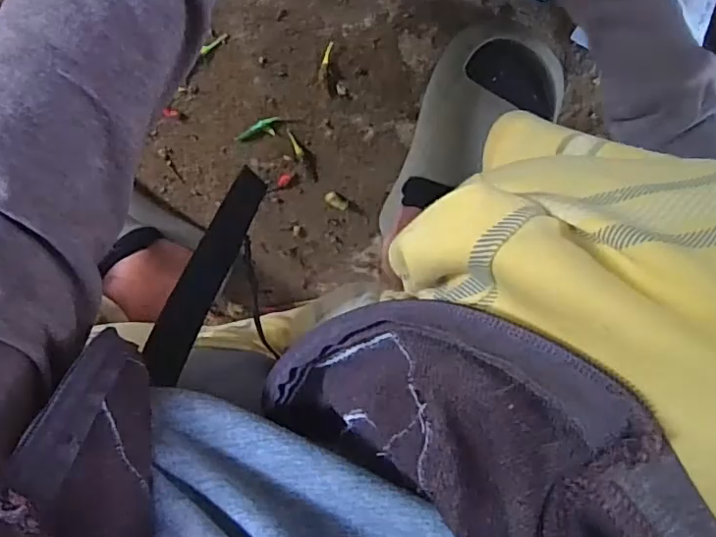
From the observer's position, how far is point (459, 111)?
17.57 inches

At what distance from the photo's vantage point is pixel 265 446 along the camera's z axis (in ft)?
0.639

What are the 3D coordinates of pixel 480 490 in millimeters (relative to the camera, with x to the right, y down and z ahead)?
(28, 49, 125)

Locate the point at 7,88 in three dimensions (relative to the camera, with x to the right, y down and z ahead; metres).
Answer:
(-0.129, -0.063, 0.189)

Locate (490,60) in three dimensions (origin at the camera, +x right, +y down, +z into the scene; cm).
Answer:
(10.2, -15.0, 42.3)

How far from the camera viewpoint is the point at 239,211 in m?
0.389

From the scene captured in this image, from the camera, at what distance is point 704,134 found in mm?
289

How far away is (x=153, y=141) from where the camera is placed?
1.685 feet

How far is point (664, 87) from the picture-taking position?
284mm

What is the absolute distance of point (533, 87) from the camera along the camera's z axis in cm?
44.2

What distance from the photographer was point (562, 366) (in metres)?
0.133

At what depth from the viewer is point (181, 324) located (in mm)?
315

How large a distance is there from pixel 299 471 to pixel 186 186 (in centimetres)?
41.9
